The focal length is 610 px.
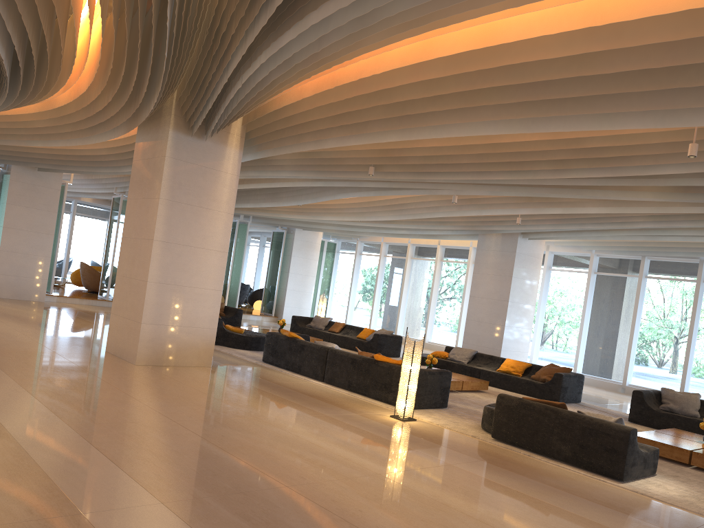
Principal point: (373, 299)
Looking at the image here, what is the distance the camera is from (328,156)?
34.2 feet

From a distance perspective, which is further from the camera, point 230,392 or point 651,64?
point 230,392

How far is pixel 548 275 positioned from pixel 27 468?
15.3 m

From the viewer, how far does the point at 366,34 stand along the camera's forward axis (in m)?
5.29

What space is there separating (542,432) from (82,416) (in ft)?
15.9

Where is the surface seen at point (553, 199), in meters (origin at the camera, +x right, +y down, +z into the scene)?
(3.22, -1.79, 10.92)

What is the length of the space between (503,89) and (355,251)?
17.8m

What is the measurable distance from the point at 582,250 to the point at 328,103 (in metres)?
11.0

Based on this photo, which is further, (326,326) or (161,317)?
(326,326)

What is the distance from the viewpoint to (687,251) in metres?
14.1

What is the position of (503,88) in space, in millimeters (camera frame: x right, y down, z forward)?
(1325, -2141, 6192)

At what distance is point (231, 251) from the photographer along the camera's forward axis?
21153mm

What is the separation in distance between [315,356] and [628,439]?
5.27 metres

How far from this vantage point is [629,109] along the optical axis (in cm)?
565

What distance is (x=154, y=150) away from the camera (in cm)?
933

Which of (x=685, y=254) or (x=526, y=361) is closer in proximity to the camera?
(x=685, y=254)

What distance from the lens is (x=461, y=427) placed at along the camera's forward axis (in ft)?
25.9

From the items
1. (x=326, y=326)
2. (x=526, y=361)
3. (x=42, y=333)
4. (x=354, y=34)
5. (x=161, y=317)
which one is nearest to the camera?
(x=354, y=34)

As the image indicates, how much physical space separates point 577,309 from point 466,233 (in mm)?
3802

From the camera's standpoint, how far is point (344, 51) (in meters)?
5.99

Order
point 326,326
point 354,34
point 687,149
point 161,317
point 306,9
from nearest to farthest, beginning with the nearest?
point 306,9, point 354,34, point 687,149, point 161,317, point 326,326

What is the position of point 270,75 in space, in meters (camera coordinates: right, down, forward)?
(-1.12, -2.43, 6.64)

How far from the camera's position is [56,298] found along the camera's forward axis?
17.4 m
